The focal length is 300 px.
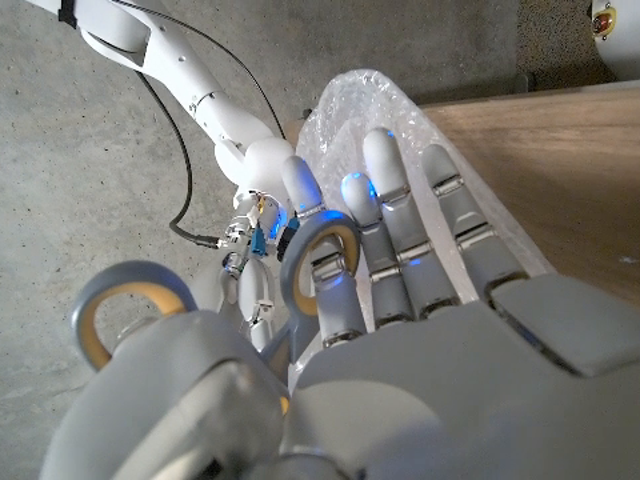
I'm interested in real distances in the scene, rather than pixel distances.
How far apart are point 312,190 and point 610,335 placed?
0.100 m

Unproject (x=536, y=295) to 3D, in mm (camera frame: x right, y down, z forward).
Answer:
(51, 12, 67)

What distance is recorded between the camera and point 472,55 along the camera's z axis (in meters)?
1.010

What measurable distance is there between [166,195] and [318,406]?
948mm

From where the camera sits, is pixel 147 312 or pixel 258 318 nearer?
pixel 258 318

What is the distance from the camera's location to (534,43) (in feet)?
3.202

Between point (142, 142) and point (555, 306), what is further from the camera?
point (142, 142)

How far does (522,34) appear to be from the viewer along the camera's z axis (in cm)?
100.2

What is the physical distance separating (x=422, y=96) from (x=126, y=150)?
91.8 centimetres

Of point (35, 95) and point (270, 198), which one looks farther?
point (35, 95)

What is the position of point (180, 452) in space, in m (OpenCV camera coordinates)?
(-0.023, 0.033, 0.050)

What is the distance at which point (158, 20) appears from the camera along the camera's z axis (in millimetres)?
442

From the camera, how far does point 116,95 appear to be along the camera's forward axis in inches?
31.20

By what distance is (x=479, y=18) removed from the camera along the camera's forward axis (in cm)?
97.8

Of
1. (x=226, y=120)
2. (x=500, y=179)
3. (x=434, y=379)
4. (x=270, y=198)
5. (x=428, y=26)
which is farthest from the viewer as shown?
(x=428, y=26)

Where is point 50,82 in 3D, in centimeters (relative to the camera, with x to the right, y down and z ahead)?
(-64.5, -34.7, 75.4)

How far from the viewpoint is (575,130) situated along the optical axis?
0.431 ft

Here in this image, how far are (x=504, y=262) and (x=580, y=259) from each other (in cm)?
9.5

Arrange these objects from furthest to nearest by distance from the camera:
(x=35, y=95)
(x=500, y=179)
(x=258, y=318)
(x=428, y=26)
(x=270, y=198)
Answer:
(x=428, y=26) → (x=35, y=95) → (x=270, y=198) → (x=258, y=318) → (x=500, y=179)

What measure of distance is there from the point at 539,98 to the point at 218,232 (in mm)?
915

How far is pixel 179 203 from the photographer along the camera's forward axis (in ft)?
2.952

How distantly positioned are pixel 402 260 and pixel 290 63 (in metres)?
0.923

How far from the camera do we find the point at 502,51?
1029 mm
